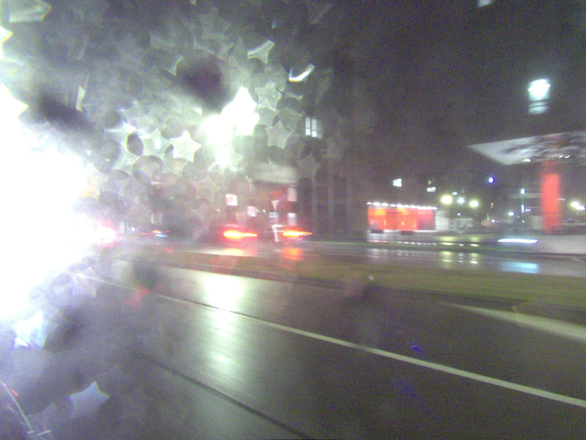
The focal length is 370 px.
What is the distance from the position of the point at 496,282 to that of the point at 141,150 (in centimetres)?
5126

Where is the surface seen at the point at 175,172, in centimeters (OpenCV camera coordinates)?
(-1411, -559, 4456)

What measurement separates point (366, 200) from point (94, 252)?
44.9 meters

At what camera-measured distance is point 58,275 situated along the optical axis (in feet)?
37.2

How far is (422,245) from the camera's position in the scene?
25638mm

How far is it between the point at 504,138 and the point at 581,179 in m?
9.04

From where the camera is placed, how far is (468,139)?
2690 cm

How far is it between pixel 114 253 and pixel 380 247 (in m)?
14.8

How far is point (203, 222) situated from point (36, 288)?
4166cm

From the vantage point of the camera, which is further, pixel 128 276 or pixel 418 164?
pixel 418 164

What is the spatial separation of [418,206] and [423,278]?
68.3 m

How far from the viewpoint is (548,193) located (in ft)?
108

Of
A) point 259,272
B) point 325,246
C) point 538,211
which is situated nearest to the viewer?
point 259,272

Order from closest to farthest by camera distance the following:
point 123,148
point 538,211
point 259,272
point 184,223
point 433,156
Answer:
point 259,272 → point 433,156 → point 538,211 → point 123,148 → point 184,223

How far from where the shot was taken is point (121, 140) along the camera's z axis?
167 ft

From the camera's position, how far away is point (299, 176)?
11739 millimetres

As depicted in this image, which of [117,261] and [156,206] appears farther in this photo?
[156,206]

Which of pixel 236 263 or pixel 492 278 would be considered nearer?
pixel 492 278

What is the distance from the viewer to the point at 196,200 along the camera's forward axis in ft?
168

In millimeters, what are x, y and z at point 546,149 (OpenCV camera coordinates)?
(12768, -3425, 17976)

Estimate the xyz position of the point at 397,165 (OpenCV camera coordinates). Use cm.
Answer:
(728, -371, 2526)

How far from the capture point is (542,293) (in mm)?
6122

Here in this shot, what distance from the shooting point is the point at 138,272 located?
11.6m
